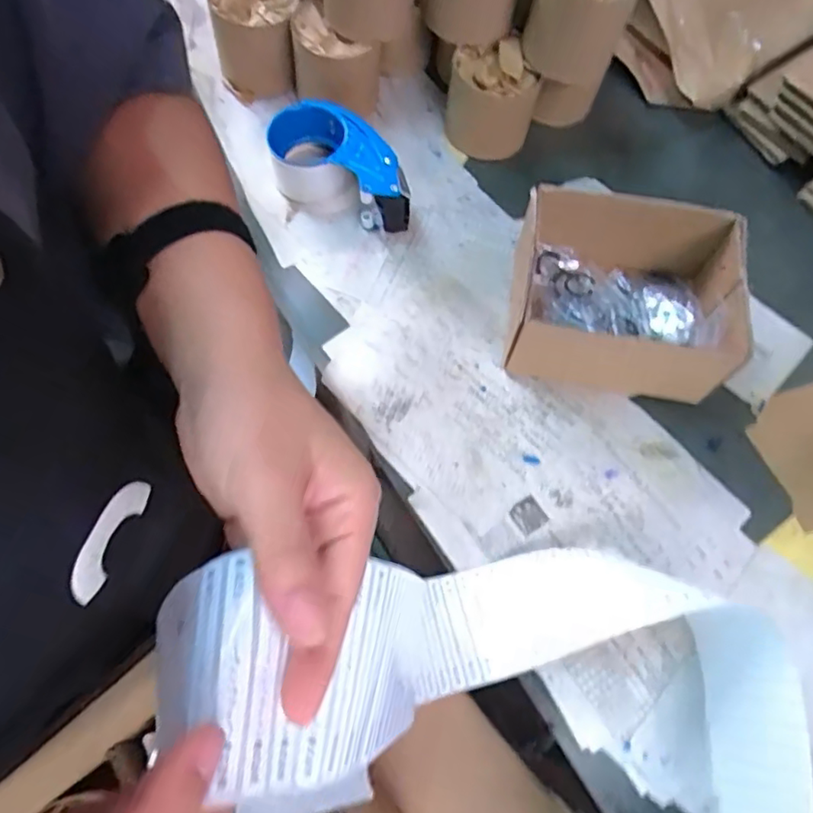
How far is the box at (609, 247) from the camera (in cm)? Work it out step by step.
Edges: (510, 294), (749, 294)
Actual size ≈ 21.6 cm
Size in pixels = 749 − 510 = 239 px
Focal length ≈ 590 px
Depth = focal length × actual size ÷ size in pixels = 590 × 21.6 ÷ 239 = 53.3 cm
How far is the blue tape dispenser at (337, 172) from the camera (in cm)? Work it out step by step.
Edges: (274, 174), (404, 174)
Actual size ≈ 13.0 cm
Size in pixels = 404 − 274 = 130 px
Depth = focal length × actual size ÷ size in pixels = 590 × 13.0 ÷ 130 = 59.0 cm
